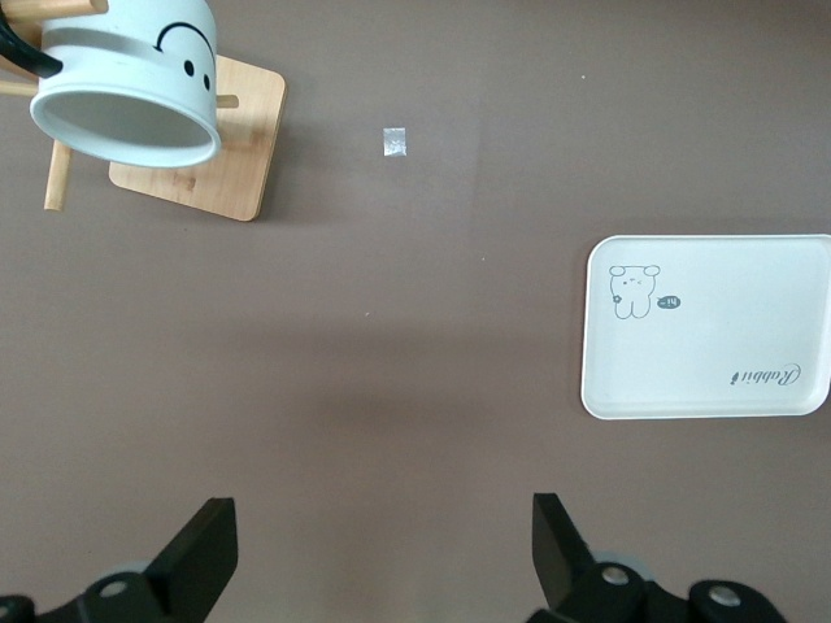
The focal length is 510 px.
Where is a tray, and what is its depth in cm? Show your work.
Location: (708, 325)
Edges: (705, 237), (707, 417)
Apparent span = √((707 − 705)² + (417 − 237)²) = 180 px
Physical span ≈ 21.8 cm
Depth = focal length × physical span ÷ apparent span = 510 × 21.8 ÷ 180 = 61.8 cm
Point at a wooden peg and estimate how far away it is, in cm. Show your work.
Location: (61, 155)
Edges: (53, 211), (63, 144)
Apparent span = √((63 − 53)² + (211 − 144)²) = 68 px
Physical span ≈ 4.3 cm
Depth = focal length × physical span ÷ apparent span = 510 × 4.3 ÷ 68 = 32.2 cm
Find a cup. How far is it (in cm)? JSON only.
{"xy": [160, 100], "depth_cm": 26.2}
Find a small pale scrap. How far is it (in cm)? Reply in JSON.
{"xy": [394, 135], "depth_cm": 54.6}
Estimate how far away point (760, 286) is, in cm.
58.5
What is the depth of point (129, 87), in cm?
25.5
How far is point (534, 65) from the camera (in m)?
0.539
